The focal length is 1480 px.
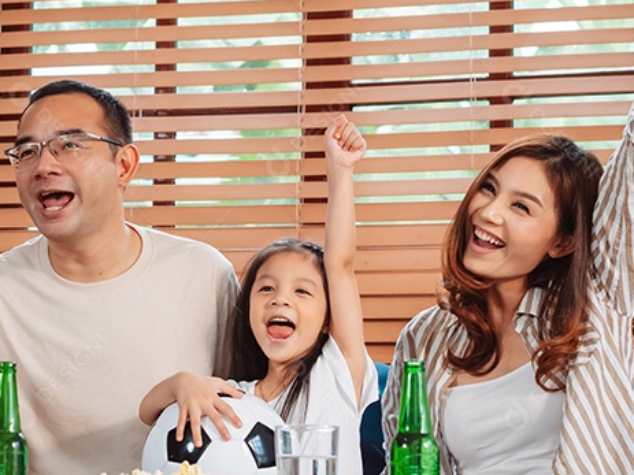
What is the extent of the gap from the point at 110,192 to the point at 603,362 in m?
0.79

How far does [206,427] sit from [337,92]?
4.48 ft

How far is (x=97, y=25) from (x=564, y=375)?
154 centimetres

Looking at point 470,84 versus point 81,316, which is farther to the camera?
point 470,84

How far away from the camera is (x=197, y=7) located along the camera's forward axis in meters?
3.16

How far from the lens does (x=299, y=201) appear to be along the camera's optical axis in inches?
121

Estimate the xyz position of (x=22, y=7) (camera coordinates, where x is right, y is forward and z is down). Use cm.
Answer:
(-65, 324, -51)

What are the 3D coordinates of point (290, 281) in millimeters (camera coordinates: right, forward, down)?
(-38, 2143, 63)

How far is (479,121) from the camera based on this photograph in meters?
3.07

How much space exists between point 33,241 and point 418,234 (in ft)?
2.98

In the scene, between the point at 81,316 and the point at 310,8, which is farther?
the point at 310,8

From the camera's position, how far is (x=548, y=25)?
123 inches

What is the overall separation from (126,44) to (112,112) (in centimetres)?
86

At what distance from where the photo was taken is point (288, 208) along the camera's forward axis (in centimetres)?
306

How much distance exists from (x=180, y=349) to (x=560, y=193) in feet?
2.02

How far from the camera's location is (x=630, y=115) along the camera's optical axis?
211 cm

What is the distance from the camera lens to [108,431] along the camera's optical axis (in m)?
2.22

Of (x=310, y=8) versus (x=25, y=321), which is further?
(x=310, y=8)

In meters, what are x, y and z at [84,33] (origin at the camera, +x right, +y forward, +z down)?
(-0.50, 3.18, -0.44)

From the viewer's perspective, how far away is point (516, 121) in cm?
307

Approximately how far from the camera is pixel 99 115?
233 centimetres
